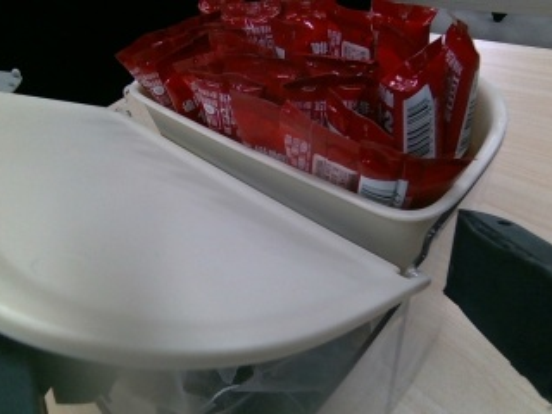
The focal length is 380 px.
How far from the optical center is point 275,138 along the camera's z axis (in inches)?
4.52

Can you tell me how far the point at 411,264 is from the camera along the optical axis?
0.281 ft

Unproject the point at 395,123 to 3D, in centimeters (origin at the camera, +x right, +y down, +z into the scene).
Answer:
(3.4, -2.3, 10.5)

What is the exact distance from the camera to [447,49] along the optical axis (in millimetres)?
115

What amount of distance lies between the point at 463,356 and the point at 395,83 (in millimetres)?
158

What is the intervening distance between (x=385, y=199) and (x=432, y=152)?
0.030 meters

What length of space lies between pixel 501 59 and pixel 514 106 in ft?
0.287

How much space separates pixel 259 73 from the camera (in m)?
0.132

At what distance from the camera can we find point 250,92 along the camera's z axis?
4.88 inches

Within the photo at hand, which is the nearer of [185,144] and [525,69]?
[185,144]

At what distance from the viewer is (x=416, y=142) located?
109 mm

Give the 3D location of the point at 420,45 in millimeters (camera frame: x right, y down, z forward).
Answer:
(46, -52, 121)

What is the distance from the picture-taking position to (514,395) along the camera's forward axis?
178 millimetres

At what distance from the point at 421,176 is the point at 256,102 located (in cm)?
5.3

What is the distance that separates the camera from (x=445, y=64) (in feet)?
0.364

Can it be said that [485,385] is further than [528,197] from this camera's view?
No

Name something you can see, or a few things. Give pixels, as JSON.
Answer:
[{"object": "lid", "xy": [119, 250]}]

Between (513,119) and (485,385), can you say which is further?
(513,119)
